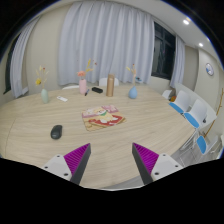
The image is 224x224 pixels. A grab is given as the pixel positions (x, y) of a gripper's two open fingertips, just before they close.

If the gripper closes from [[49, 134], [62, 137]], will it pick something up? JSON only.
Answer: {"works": true}

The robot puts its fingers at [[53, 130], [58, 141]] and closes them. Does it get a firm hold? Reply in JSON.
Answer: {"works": false, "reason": "finger_hits_object"}

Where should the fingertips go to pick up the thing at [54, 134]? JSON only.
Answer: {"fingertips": [[49, 133], [63, 133]]}

